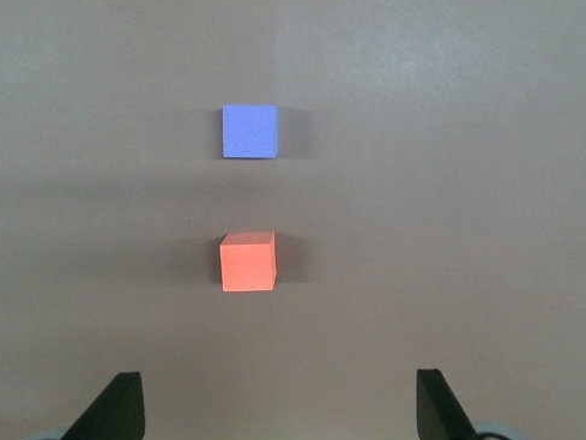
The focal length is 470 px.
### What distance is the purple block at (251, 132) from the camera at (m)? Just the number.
0.533

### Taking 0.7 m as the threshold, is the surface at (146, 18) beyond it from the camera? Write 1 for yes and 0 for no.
0

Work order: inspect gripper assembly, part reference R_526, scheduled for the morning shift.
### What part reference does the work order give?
R_526

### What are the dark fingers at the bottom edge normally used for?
Gripping and picking up objects

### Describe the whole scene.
Two small blocks, one blue and one orange-red, sit on a plain greyish-brown surface, with the blue one above the other in the photo. Two dark gripper fingers reach in from the bottom edge. The rest of the surface is empty, with soft shadows beside the blocks.

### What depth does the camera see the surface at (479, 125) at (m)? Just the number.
0.576

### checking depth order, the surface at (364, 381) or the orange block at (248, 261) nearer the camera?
orange block at (248, 261)

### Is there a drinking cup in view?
No, there is no drinking cup in view.

